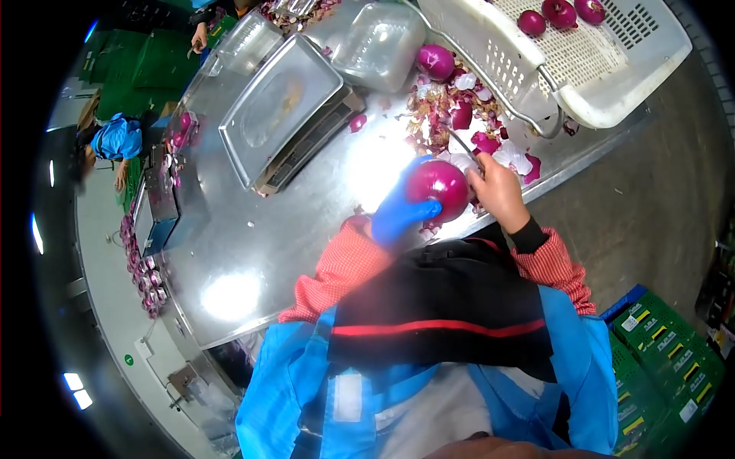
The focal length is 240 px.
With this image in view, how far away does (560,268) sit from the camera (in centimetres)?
26.6

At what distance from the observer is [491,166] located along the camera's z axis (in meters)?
0.329

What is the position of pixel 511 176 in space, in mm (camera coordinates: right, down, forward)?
(183, -79, 326)

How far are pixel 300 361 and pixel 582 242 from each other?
4.784ft

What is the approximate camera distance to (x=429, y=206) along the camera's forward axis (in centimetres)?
29.0

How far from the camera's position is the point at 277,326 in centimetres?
26.6

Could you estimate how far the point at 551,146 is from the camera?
0.405 meters

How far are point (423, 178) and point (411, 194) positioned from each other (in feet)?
0.087

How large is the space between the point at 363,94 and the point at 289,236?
414 millimetres

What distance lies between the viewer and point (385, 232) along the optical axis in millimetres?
313

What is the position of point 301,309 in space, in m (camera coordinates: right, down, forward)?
(-0.139, 0.123, 0.322)

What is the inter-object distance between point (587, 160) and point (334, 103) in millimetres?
542

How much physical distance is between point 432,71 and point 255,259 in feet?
2.350

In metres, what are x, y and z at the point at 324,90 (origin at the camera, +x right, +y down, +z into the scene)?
(-0.135, -0.269, 0.392)

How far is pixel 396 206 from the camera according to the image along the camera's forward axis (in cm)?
31.1

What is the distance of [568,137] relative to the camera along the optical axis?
1.268 ft

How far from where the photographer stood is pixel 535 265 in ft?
0.957
